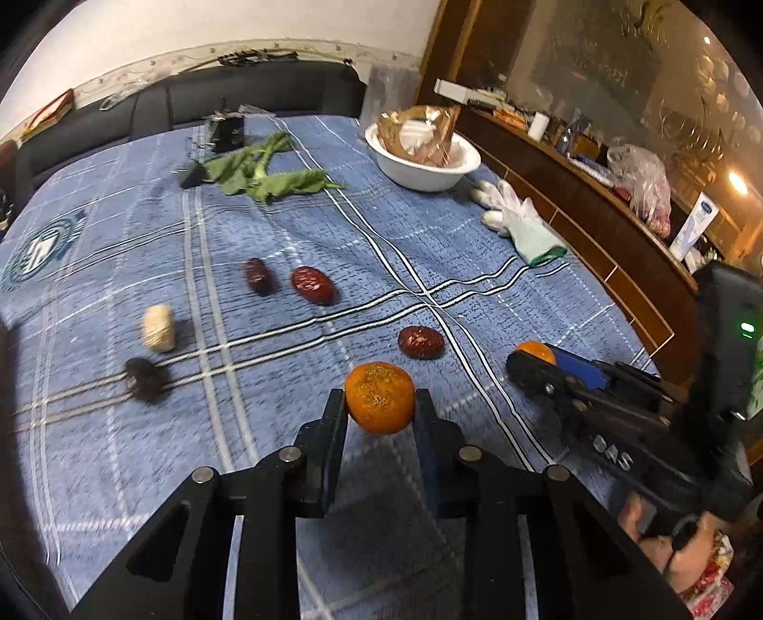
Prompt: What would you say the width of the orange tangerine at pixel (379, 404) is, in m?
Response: I'd estimate 0.027 m.

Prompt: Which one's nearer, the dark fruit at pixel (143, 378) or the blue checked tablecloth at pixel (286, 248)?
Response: The dark fruit is in front.

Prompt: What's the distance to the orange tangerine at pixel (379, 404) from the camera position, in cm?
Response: Somewhere near 10.9 cm.

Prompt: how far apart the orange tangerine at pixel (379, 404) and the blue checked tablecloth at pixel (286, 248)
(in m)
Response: Close to 0.155 m.

